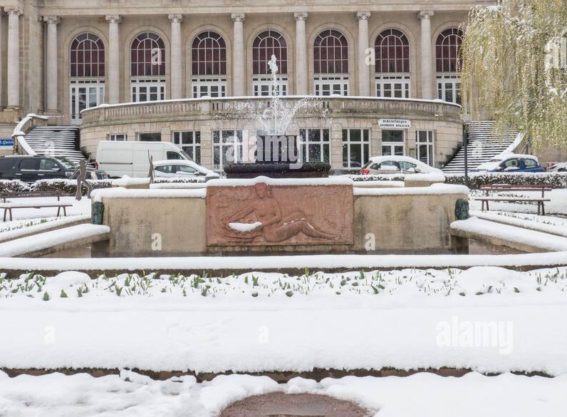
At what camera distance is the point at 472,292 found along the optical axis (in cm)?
704

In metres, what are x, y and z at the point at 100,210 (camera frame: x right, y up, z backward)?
(-3.39, -0.04, -10.77)

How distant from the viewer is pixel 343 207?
10111mm

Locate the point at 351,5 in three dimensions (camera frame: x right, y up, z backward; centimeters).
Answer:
(559, 1673, -4784)

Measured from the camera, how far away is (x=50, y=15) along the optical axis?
47635 millimetres

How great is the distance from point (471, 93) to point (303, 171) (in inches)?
385

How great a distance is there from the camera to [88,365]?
5.33 metres

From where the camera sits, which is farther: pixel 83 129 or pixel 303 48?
pixel 303 48

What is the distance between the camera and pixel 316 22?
4929cm

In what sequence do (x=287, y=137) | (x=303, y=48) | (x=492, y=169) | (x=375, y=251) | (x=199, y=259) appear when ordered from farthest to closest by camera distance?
1. (x=303, y=48)
2. (x=492, y=169)
3. (x=287, y=137)
4. (x=375, y=251)
5. (x=199, y=259)

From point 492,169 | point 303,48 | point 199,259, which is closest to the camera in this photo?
point 199,259

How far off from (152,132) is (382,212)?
29.7 metres

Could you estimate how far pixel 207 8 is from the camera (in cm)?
4780

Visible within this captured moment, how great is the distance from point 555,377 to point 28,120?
44409 millimetres

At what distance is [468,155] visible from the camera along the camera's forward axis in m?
39.7

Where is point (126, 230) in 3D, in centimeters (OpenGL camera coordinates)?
(-291, -41, -1081)

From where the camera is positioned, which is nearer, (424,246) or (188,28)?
(424,246)

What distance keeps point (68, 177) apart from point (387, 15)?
32.0 metres

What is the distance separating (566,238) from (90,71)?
46.9m

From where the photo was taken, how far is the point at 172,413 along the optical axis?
4.46 metres

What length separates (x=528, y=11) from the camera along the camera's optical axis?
17.5 metres

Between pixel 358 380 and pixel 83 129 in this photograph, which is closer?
pixel 358 380

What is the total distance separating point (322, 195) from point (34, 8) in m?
45.4
